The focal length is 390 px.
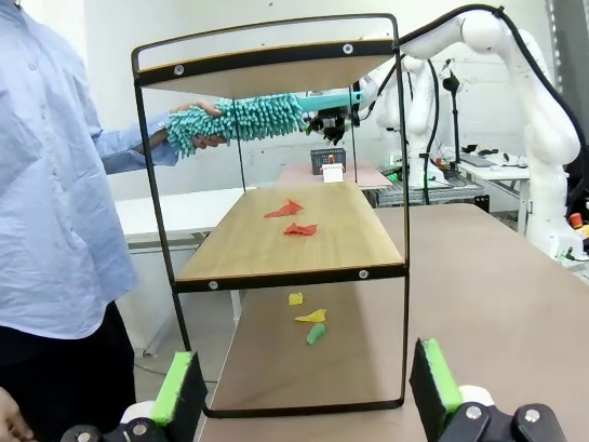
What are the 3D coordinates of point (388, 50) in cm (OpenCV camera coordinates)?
(7.0, -12.8, 26.7)

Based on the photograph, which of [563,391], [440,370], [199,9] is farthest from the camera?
[199,9]

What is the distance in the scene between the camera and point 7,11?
0.372 meters

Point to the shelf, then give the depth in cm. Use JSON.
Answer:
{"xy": [286, 242], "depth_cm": 39.1}

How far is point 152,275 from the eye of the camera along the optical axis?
2.032 metres

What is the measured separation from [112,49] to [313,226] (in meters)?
2.000

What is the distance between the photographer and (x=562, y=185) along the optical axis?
847 mm

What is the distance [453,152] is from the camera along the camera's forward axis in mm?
2600

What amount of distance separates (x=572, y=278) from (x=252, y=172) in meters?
3.120

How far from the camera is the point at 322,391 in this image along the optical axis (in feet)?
1.302

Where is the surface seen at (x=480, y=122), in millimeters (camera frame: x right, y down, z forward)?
(1762, -957, 3357)

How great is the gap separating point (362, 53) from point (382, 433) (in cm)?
32.8

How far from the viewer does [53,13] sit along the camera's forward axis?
5.026 ft

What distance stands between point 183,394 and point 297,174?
89.97 inches

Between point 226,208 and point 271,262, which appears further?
point 226,208

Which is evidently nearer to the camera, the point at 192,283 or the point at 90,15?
the point at 192,283

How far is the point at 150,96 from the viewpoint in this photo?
7.905ft

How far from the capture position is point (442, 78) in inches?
88.83
